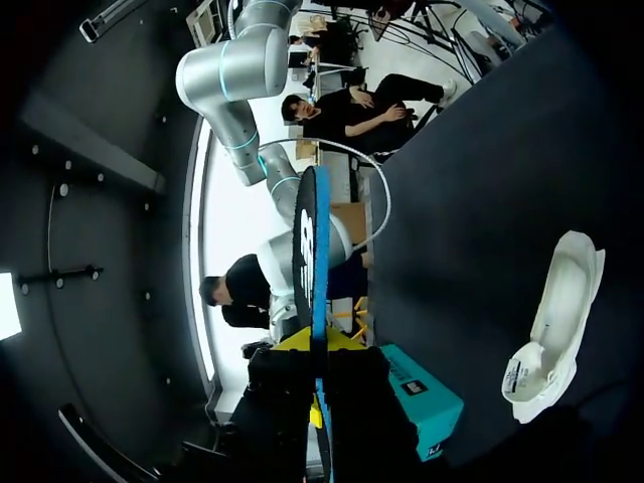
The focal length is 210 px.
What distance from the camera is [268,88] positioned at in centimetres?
25.1

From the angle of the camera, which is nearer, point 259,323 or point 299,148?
point 259,323

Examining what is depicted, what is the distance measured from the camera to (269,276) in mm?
361

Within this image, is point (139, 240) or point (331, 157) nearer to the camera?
point (139, 240)

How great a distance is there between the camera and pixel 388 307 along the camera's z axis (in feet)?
2.451

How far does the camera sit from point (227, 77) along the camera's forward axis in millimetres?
218

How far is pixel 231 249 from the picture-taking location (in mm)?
3057

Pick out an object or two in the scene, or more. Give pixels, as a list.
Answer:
- shoe [559,313]
- insole [305,242]

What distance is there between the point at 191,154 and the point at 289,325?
11.267 ft

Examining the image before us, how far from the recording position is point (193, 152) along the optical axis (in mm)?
2645

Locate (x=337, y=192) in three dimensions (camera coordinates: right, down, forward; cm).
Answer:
(27.4, -84.7, 327.3)

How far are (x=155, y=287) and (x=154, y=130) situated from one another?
2.476 m

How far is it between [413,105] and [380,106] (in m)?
0.708

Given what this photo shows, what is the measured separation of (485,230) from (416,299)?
1.040 feet

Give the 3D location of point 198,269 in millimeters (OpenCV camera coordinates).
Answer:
(-1823, 341, 2814)

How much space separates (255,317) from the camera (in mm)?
1998

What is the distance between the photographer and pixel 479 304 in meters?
0.327

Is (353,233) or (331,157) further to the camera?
(331,157)
